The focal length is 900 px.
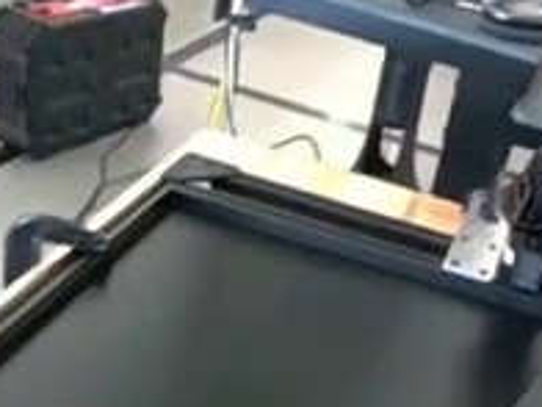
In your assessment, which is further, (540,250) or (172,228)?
(172,228)

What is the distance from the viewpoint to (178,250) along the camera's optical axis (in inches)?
34.41

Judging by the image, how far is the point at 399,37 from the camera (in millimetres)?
1179

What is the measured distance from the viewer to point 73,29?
2.702 metres

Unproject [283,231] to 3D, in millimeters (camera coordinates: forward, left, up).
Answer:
(911, -16, -28)

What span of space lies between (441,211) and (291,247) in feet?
0.601

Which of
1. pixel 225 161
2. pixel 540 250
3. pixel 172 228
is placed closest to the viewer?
pixel 540 250

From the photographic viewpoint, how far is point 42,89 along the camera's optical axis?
273.8 cm

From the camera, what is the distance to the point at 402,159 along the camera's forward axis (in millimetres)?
2591

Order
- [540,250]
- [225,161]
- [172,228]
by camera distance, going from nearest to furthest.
[540,250]
[172,228]
[225,161]

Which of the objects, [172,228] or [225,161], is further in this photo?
[225,161]

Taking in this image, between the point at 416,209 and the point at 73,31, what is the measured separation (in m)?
1.917

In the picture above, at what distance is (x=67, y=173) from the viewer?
2796 millimetres

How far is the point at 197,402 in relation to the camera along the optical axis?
0.695 m

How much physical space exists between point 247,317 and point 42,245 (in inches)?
7.30

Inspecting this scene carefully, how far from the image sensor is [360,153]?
289.9 centimetres

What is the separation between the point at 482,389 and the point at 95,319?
320 mm

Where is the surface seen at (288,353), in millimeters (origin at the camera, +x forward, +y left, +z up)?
(756, -17, -124)

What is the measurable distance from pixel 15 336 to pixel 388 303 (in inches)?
12.23

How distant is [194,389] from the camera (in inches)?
27.98

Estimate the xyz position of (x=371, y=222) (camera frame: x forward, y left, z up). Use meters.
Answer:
(0.928, -0.105, -0.020)

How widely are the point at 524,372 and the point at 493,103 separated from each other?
1.666 ft
